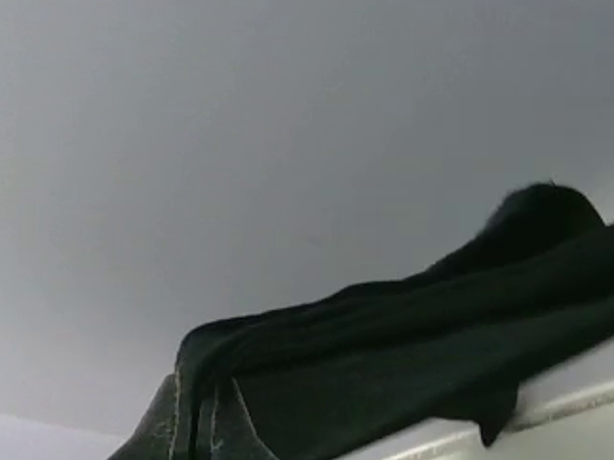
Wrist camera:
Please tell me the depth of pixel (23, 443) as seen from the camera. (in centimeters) 100
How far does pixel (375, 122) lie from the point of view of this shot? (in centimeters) 39
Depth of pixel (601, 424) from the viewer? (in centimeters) 68
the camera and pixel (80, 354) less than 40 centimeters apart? nope
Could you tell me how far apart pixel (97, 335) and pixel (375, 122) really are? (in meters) 0.41
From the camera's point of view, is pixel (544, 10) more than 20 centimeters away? yep
